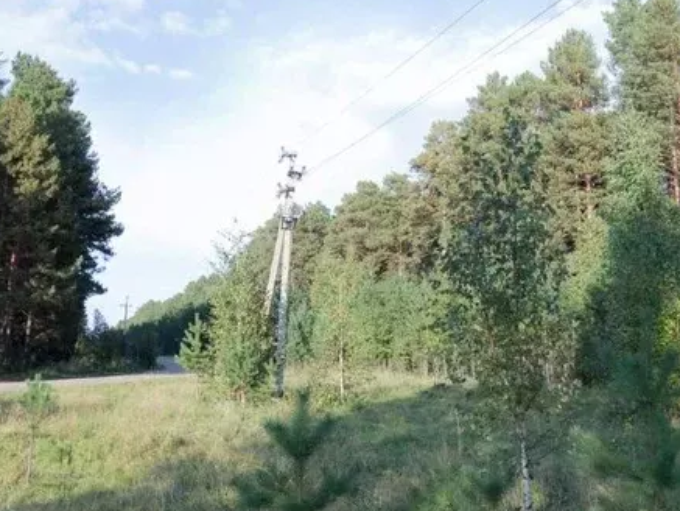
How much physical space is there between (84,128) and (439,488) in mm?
34579

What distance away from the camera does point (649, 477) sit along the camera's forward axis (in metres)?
4.21

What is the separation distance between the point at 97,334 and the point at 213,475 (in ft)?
104

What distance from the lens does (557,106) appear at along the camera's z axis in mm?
28029

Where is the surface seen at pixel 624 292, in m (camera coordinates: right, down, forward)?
(5.87, 0.76, 13.86)

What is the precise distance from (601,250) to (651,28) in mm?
10981

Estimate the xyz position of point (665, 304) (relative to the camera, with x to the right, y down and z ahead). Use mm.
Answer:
(6605, 1000, 13674)

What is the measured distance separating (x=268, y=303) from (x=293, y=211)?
3486mm

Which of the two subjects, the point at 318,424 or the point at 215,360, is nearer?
the point at 318,424

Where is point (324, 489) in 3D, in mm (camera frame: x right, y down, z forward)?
(-122, 1697, 4765)

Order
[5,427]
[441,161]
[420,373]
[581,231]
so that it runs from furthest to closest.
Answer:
[441,161] > [420,373] > [581,231] > [5,427]

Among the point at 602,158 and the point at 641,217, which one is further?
the point at 602,158

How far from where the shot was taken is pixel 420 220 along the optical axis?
3732 cm

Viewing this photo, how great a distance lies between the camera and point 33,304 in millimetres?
28887

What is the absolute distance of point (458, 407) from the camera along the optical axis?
6659mm

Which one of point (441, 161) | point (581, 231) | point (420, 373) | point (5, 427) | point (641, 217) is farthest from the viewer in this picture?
point (441, 161)

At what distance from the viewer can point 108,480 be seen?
8.17 metres

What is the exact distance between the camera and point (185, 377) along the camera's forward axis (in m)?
23.9

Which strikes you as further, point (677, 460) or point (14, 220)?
point (14, 220)

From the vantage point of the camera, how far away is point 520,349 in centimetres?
623

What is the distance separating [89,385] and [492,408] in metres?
17.8

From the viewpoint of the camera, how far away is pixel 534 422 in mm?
8181

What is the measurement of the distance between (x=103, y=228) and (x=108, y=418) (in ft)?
81.9
